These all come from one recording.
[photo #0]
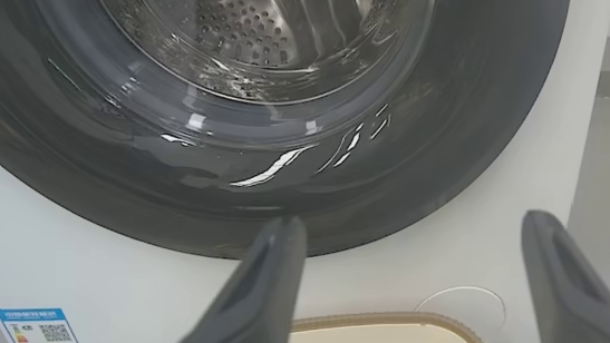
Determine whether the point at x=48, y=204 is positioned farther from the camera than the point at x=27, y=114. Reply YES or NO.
YES
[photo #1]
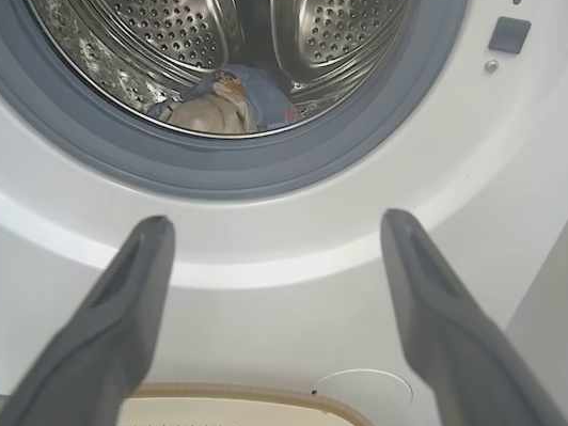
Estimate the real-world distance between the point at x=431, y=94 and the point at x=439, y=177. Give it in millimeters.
67
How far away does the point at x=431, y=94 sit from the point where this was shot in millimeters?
346
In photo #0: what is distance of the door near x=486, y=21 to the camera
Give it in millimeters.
376
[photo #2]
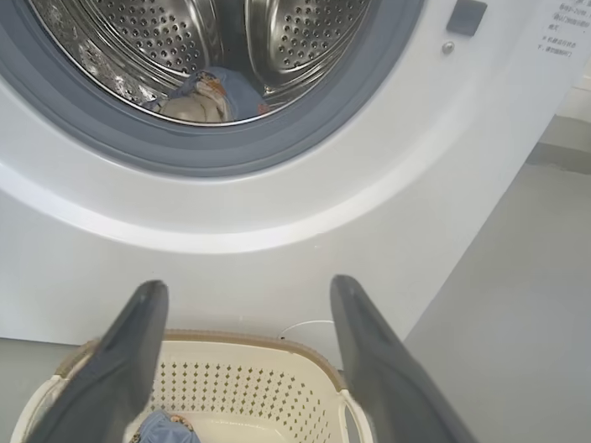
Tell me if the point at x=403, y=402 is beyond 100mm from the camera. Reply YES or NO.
NO
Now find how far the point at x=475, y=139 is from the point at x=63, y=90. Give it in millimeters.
326
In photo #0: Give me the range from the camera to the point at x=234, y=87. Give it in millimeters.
499
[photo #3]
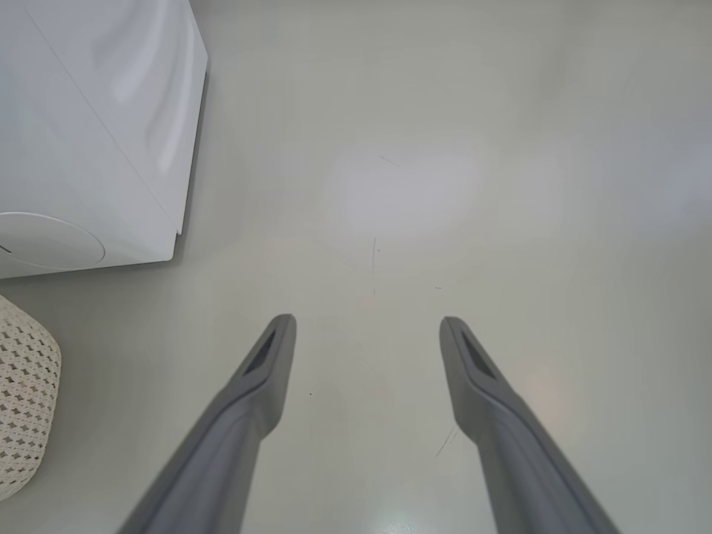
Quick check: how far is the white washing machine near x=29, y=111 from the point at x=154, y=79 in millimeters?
195
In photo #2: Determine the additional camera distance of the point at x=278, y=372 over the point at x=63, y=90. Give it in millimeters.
144
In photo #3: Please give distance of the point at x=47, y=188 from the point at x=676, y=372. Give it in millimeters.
596
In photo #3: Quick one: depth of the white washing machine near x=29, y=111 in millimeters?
230
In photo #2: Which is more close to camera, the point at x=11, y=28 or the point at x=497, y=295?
point at x=11, y=28
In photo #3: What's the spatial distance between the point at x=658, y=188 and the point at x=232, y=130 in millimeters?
588
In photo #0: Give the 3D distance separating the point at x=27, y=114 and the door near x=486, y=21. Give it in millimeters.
344
